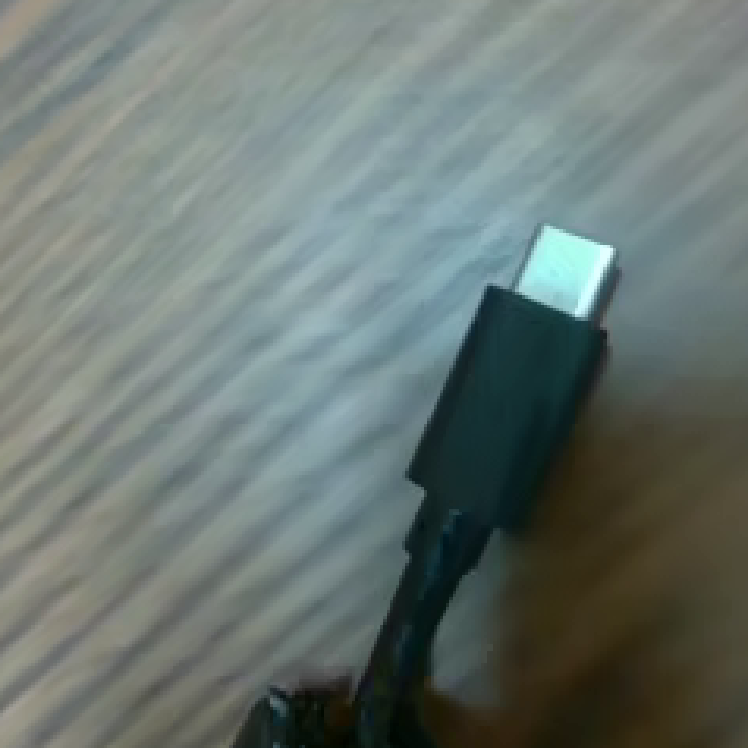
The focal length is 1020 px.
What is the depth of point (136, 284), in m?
0.11
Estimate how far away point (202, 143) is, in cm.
10.8
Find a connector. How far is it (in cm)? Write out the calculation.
Pixel: (532, 356)
Edges: (462, 513), (581, 239)
Size in pixels = √((581 − 462)² + (513 − 239)²) = 299 px
Real size ≈ 2.8 cm
Depth = focal length × real size ÷ size in pixels = 1020 × 2.8 ÷ 299 = 9.6 cm
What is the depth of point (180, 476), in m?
0.11
